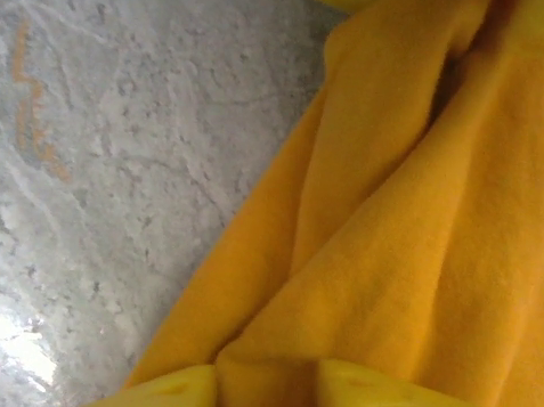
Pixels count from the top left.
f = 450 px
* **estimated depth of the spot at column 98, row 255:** 9.6 cm
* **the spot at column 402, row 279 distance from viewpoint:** 9.0 cm
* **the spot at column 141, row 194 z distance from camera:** 9.7 cm
